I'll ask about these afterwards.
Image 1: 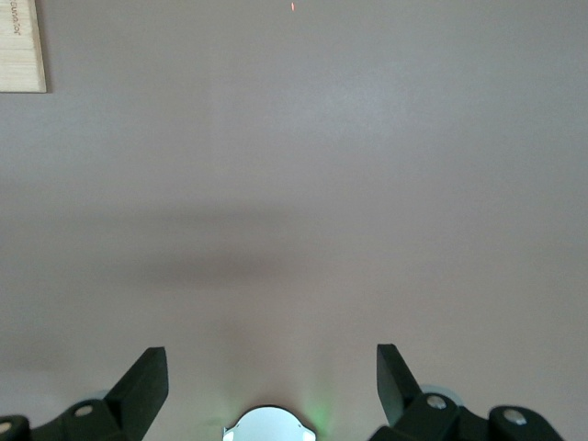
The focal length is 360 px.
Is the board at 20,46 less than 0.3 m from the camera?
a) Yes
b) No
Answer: b)
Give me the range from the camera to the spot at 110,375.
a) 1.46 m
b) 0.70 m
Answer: b)
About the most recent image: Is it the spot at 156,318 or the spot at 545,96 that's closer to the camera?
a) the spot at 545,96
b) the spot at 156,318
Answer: a)
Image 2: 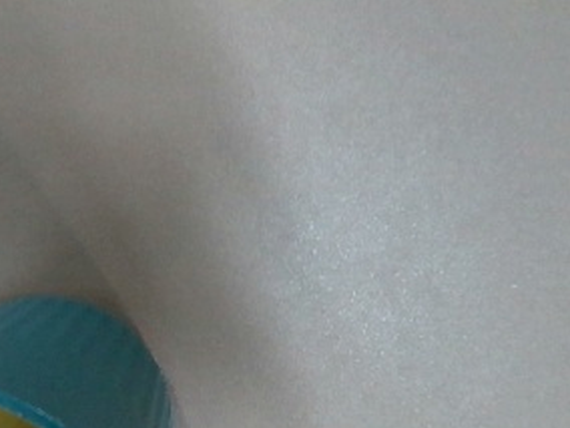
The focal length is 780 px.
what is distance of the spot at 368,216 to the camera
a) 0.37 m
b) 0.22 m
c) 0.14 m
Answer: b)
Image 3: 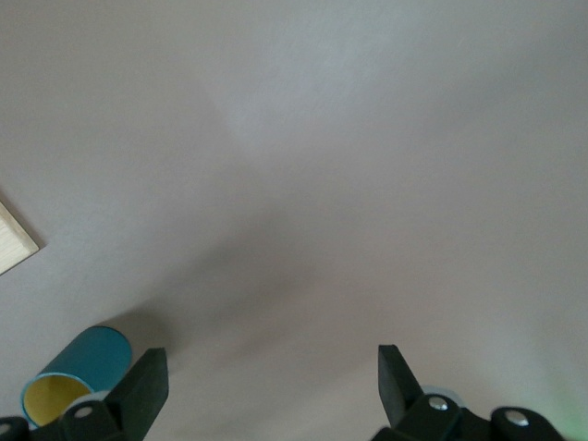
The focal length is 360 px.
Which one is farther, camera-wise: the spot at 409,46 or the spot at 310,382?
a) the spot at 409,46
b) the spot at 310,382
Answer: b)
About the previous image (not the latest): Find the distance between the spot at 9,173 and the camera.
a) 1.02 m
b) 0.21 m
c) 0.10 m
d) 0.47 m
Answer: b)
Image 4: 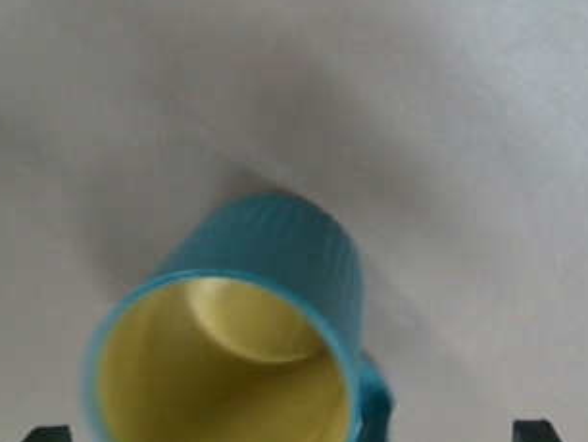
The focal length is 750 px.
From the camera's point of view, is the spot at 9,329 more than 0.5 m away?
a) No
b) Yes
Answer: a)
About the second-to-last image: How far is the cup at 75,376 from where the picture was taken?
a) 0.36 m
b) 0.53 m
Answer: a)
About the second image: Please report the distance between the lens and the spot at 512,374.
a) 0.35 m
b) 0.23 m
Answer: b)
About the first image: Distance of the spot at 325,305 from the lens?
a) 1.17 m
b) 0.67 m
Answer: b)
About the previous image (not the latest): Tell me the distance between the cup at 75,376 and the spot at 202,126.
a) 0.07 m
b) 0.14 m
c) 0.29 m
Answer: c)
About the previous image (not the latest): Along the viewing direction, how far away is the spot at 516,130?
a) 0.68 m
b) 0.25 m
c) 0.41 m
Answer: c)
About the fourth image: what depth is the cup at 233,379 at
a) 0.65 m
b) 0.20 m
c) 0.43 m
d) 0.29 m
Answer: d)
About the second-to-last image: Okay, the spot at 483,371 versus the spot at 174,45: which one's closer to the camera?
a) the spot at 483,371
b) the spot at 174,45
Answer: b)
